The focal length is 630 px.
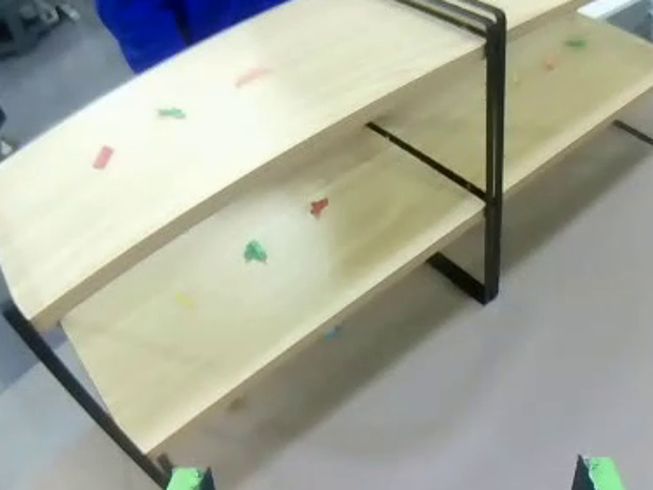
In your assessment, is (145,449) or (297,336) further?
(297,336)

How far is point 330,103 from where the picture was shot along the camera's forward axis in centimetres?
44.6

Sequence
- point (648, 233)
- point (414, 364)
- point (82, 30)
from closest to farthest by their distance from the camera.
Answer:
point (414, 364)
point (648, 233)
point (82, 30)

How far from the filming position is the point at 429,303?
73.1 centimetres

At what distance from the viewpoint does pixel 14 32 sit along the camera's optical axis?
3428 mm

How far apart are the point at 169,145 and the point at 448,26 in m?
0.24

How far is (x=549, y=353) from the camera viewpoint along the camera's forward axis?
2.149 feet

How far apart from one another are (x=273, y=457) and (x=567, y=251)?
43.4 centimetres

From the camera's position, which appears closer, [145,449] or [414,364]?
[145,449]

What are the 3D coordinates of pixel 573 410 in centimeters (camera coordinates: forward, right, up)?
(60.3, 25.6, -17.0)

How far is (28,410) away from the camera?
1.70 metres

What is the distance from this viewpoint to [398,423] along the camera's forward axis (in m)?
0.63

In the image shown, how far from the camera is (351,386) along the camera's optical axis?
67.4 centimetres

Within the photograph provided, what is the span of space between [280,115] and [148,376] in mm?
258

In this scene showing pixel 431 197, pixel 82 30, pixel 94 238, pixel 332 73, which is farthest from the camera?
pixel 82 30

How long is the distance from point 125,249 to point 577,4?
0.44 m

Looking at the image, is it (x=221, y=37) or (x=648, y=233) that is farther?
(x=648, y=233)

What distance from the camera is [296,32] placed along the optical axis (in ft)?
1.74

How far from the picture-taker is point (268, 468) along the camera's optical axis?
624mm

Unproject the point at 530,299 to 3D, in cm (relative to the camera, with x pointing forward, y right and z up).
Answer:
(71.0, 23.9, -6.2)

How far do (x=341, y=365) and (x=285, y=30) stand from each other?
365 millimetres

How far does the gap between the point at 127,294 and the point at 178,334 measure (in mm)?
87

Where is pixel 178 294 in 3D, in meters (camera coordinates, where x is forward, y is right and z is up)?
(0.598, -0.144, -0.046)
